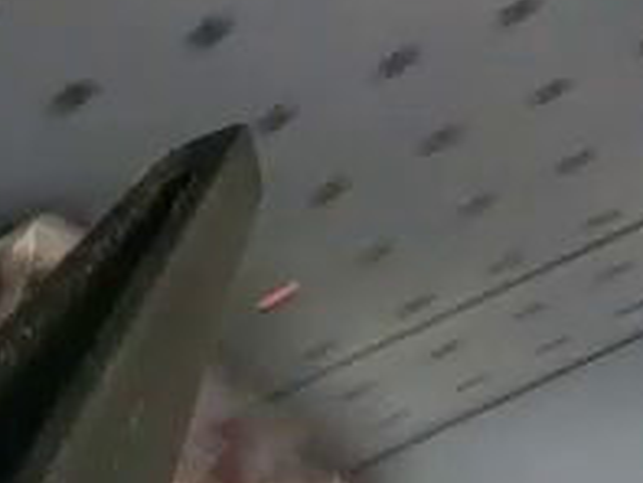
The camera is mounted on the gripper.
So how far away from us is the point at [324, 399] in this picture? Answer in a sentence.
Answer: Its depth is about 0.283m.
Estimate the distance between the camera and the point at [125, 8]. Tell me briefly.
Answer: Roughly 0.179m from the viewpoint.
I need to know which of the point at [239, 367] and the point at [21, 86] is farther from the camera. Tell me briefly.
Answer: Farther: the point at [239, 367]
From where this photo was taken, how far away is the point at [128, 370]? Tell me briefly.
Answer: Somewhere near 0.100m.
